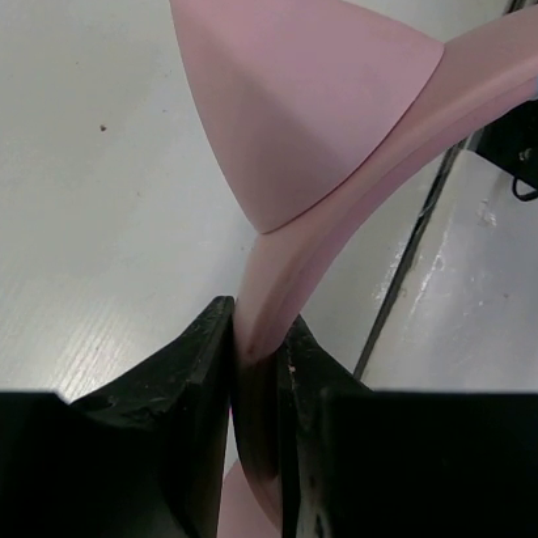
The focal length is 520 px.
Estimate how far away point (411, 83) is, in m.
0.093
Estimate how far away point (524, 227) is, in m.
0.403
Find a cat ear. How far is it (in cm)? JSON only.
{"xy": [303, 77], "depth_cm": 9.6}
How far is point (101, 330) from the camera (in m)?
0.334
